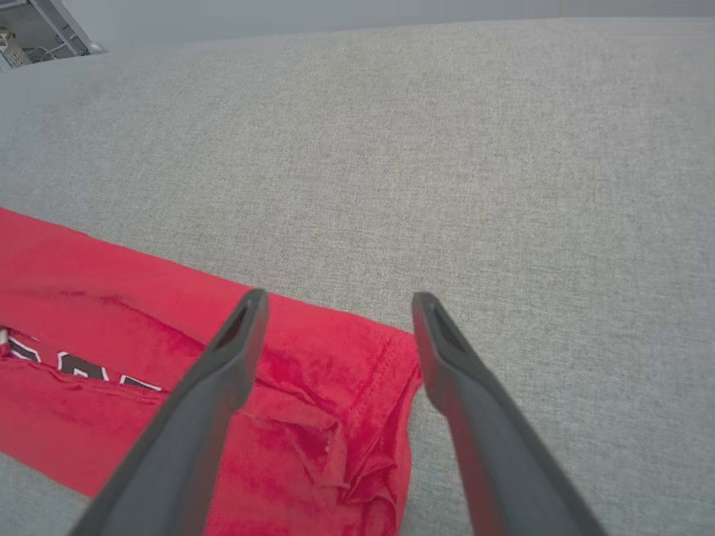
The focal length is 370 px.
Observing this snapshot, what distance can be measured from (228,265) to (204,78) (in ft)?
0.729

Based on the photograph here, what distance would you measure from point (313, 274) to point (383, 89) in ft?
0.547

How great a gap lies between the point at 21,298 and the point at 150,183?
12.1 cm

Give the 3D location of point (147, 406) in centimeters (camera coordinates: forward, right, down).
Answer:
(19.8, -12.0, 7.9)

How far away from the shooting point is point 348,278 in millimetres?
214

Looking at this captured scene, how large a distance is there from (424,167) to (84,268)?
0.776 ft

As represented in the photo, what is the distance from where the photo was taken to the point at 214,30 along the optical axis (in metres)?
0.624

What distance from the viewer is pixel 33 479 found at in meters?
0.201

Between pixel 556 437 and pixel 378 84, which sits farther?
pixel 378 84

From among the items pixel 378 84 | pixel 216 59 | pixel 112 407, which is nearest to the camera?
pixel 112 407

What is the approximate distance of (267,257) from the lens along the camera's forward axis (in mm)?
228

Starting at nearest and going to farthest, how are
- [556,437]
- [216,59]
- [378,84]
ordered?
[556,437] < [378,84] < [216,59]

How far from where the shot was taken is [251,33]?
2.007 feet

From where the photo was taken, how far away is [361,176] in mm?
247

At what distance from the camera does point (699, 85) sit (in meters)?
0.252

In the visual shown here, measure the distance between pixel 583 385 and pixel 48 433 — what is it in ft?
0.974

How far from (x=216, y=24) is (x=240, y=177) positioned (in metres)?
0.526

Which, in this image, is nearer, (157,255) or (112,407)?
(112,407)

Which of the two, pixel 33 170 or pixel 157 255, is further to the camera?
pixel 33 170

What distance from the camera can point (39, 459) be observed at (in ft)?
0.662

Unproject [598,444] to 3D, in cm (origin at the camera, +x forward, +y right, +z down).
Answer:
(16.6, 10.5, 7.7)

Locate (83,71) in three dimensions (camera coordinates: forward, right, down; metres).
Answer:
(0.402, -0.330, -0.237)

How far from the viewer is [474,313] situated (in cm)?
19.6
